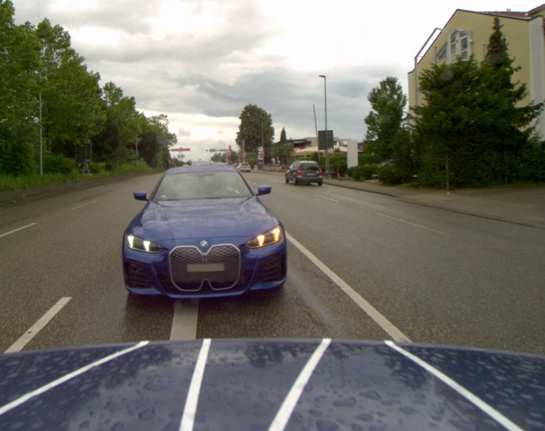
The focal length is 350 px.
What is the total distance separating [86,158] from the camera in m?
25.5

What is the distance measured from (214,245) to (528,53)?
32.4 meters

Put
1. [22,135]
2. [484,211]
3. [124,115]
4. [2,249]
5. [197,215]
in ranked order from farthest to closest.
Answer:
[124,115], [22,135], [484,211], [2,249], [197,215]

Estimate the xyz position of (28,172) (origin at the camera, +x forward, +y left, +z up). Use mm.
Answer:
(16612, 12988, 2108)

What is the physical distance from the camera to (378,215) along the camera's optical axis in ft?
37.8

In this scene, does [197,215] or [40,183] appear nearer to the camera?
[197,215]

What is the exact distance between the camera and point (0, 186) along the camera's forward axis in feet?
44.1

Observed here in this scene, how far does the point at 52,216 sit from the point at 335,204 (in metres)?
10.1

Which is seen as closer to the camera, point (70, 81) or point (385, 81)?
point (70, 81)

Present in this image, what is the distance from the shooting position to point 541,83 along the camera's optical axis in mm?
26924

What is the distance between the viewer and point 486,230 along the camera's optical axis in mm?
9313

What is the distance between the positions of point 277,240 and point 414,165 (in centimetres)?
1620

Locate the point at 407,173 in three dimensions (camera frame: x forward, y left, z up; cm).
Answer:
(1940, -657, 226)

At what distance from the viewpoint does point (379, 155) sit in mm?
45756

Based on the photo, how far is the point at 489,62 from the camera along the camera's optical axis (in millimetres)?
18476

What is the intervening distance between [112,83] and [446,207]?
3856 centimetres

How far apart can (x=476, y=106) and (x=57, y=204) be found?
60.5 ft

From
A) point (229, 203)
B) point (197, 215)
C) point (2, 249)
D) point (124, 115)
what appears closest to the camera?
point (197, 215)

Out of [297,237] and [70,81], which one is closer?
[297,237]

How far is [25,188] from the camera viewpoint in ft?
50.4

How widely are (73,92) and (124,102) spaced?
1884 centimetres

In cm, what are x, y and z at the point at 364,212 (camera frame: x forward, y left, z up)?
(1200, -271, 18)

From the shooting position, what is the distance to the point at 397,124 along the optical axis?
147 feet
